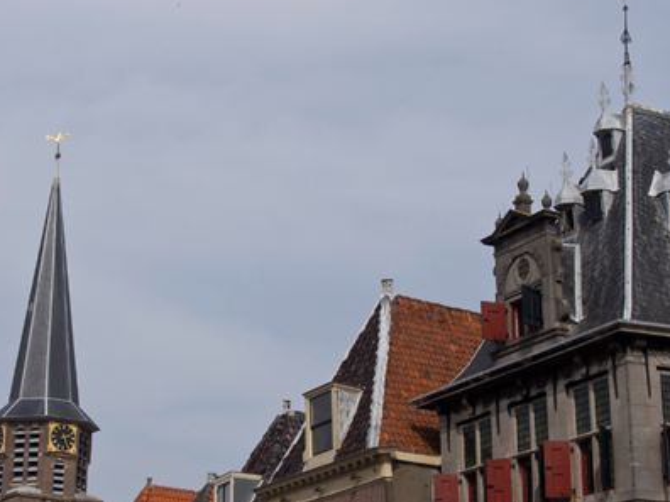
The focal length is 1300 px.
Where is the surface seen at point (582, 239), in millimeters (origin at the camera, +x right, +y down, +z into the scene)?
(5245, -250, 27540)

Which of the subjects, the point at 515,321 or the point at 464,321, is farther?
the point at 464,321

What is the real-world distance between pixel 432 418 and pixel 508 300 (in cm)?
469

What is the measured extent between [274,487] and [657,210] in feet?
39.4

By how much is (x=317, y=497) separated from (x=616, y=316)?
10021mm

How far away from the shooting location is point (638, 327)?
23.4m

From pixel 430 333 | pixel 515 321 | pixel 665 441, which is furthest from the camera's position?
pixel 430 333

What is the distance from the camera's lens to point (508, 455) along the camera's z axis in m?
26.2

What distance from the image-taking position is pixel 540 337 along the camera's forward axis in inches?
1020

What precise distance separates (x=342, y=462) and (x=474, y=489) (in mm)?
3705

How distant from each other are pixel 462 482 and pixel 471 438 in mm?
950

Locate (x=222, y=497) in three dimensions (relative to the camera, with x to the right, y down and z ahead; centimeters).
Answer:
(-313, 686, 3602)

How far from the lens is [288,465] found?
33449 millimetres

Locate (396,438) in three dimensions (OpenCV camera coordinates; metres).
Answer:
(1.41, 4.30, 29.72)

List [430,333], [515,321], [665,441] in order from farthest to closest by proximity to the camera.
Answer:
[430,333], [515,321], [665,441]

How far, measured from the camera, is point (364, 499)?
95.7 ft

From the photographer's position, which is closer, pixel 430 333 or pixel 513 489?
pixel 513 489

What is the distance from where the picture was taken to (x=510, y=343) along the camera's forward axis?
26875mm

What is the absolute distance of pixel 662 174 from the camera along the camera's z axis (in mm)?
27234

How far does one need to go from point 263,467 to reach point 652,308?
50.7ft

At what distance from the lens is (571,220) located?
1114 inches

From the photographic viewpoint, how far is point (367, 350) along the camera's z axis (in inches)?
1291

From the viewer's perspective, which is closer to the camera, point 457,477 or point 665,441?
point 665,441
